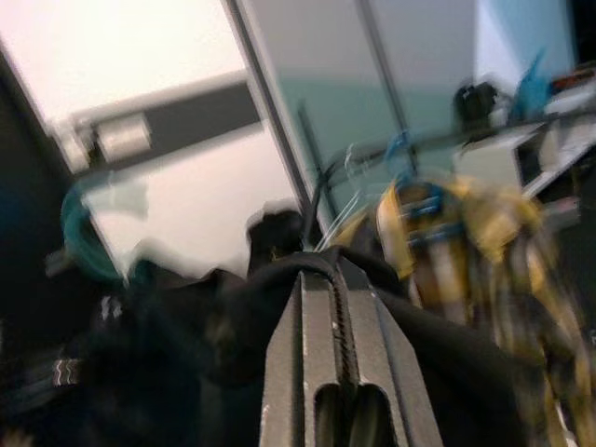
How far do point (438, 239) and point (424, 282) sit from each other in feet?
0.223

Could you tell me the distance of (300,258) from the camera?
0.358ft

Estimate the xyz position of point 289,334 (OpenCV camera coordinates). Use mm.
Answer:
(-2, 25, 81)

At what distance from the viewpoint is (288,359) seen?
7.5 cm

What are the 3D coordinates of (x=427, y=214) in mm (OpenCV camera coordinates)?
(194, -8, 568)

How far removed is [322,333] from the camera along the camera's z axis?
0.079 m

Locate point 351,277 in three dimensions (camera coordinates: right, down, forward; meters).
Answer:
(0.013, 0.015, 0.095)

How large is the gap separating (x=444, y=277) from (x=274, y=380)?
546mm

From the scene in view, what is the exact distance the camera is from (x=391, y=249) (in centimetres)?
51.0

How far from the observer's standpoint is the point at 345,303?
8.7 cm

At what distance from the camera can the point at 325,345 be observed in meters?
0.076

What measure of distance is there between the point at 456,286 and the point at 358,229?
0.175m

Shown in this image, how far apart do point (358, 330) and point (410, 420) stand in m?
0.020

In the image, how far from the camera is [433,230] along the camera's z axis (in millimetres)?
567

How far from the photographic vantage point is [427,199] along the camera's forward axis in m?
0.562

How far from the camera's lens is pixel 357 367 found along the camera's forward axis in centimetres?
7.1
